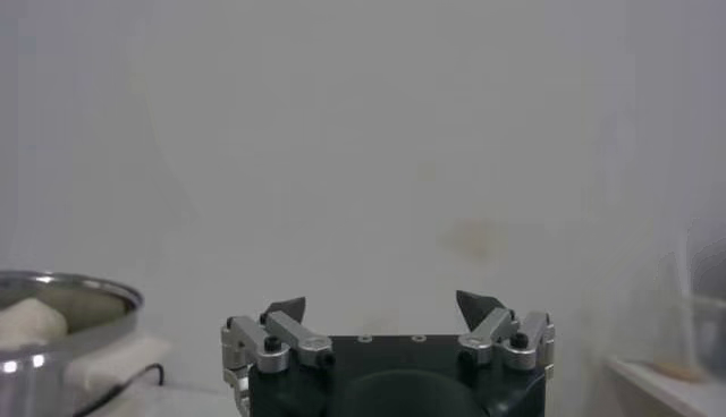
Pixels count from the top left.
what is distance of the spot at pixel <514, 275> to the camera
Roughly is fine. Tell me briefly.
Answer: 632 mm, roughly.
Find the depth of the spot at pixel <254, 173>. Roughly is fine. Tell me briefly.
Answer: It's about 660 mm away.
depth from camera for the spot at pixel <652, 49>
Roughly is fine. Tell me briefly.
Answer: Approximately 629 mm.
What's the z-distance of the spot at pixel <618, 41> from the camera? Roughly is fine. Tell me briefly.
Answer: Roughly 630 mm.
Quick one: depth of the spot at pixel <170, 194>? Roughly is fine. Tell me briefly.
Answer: That's 680 mm.
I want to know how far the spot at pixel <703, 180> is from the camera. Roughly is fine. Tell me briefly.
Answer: That's 626 mm.
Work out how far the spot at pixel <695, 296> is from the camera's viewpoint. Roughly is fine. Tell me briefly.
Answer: Somewhere near 576 mm.
